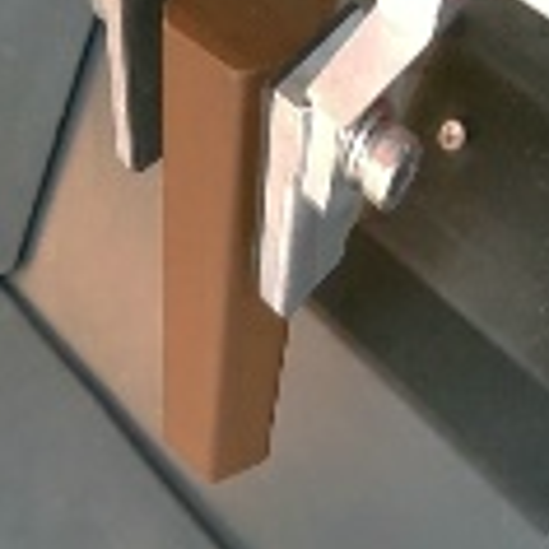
Prompt: How far away from the viewer does pixel <546, 207> sit?
Response: Around 30.4 cm.

Prompt: Give me the depth of pixel <81, 314>.
Response: Around 41.9 cm.

Prompt: Range to pixel <141, 509>?
Response: Around 38.4 cm.

Prompt: For this image, determine the depth of pixel <500, 258>.
Response: Around 31.3 cm.

Prompt: What depth does the camera see pixel <439, 295> at?
Response: Around 32.4 cm.

Prompt: Guess how far pixel <365, 537> is from the lens.
Response: Around 35.3 cm.

